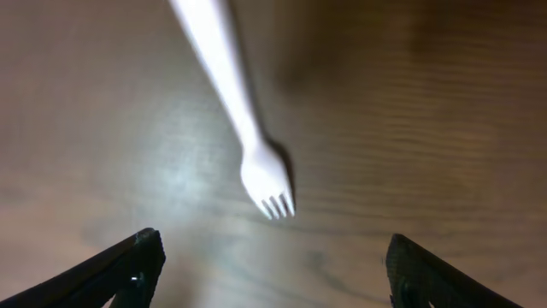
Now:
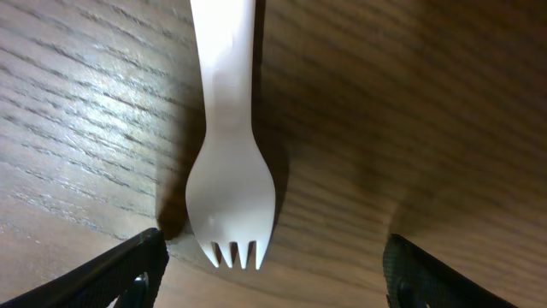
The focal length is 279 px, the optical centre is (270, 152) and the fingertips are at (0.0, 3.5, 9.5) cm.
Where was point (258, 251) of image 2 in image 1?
[288, 202]
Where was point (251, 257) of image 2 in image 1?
[286, 208]
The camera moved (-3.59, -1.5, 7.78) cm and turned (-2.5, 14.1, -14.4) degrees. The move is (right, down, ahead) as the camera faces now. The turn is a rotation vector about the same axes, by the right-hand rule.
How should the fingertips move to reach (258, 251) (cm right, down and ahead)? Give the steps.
In image 1: (288, 202)
Lens distortion: small
With the camera's turn undone = (288, 202) rotated by (2.5, -14.1, 14.4) degrees = (208, 185)
Disparity in y = 185 - 251 = -66 px
Pixels from centre = 185 - 152 = 33 px
Depth = (focal length * move down - pixels from centre * move ahead) / disparity = (279 * (-1.5) - 33 * 7.78) / (-66) = (-418.5 - 256.74) / (-66) = -675.24 / (-66) = 10.2 cm
Right of the camera = (x - centre x) * depth / focal length = (258 - 270) * 10.2 / 279 = -0.4 cm
Down from the camera = (y - centre y) * depth / focal length = (251 - 152) * 10.2 / 279 = 3.6 cm
Offset = (right, down, depth) - fingertips = (-0.4, 3.6, 10.2) - (0.0, 3.5, 9.5) = (-0.4, 0.1, 0.7) cm
Between the fingers? maybe
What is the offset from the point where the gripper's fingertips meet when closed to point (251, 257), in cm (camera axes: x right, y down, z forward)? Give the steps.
In image 1: (286, 208)
Lens distortion: small
With the camera's turn undone = (286, 208) rotated by (2.5, -14.1, 14.4) degrees = (204, 190)
Disparity in y = 190 - 257 = -67 px
Pixels from centre = 190 - 152 = 38 px
Depth = (focal length * move down - pixels from centre * move ahead) / disparity = (279 * (-1.5) - 38 * 7.78) / (-67) = (-418.5 - 295.64) / (-67) = -714.14 / (-67) = 10.7 cm
Right of the camera = (x - centre x) * depth / focal length = (251 - 270) * 10.7 / 279 = -0.7 cm
Down from the camera = (y - centre y) * depth / focal length = (257 - 152) * 10.7 / 279 = 4.0 cm
Offset = (right, down, depth) - fingertips = (-0.7, 4.0, 10.7) - (0.0, 3.5, 9.5) = (-0.7, 0.5, 1.2) cm
Between the fingers? maybe
